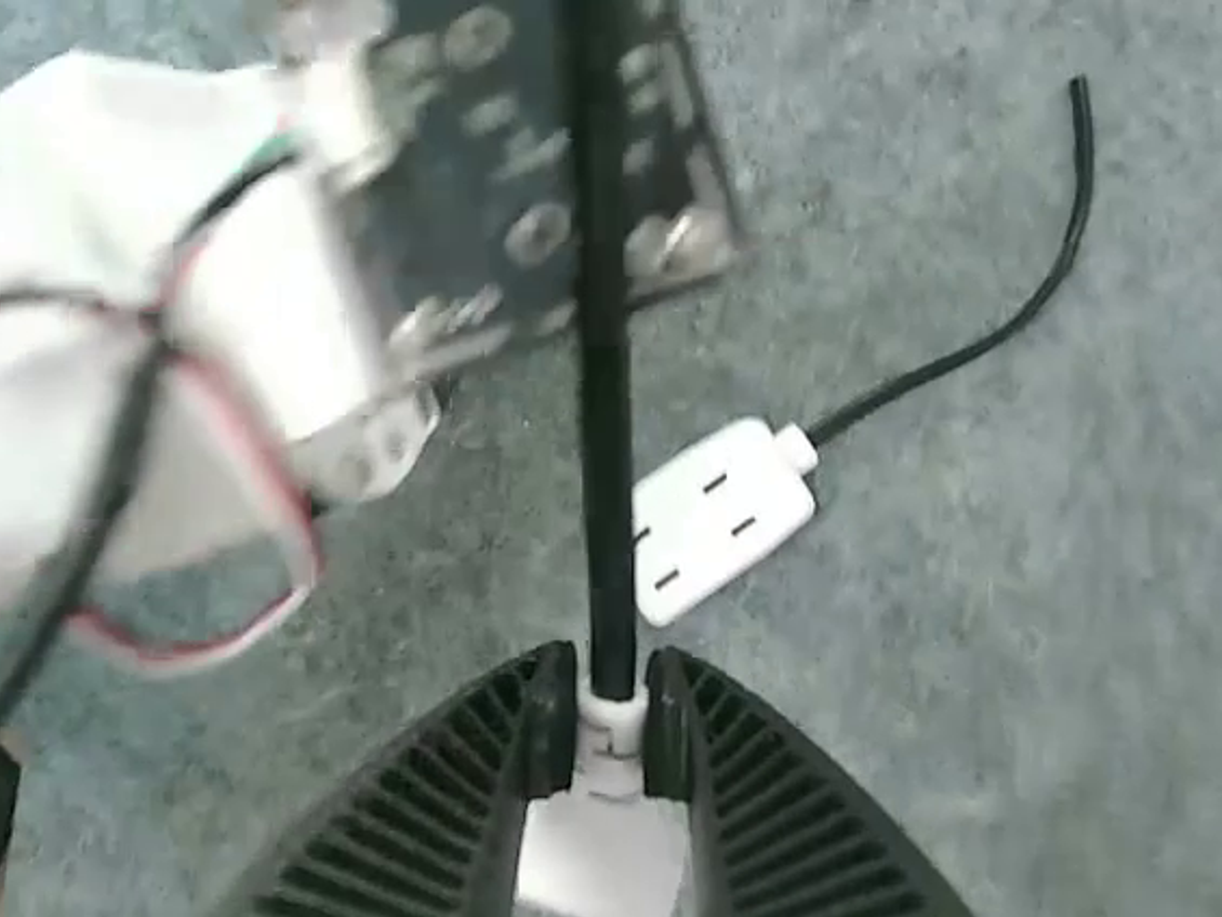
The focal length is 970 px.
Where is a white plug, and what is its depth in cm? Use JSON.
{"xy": [716, 509], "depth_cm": 23.5}
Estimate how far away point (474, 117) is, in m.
0.099
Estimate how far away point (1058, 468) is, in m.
0.261
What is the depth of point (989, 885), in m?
0.260
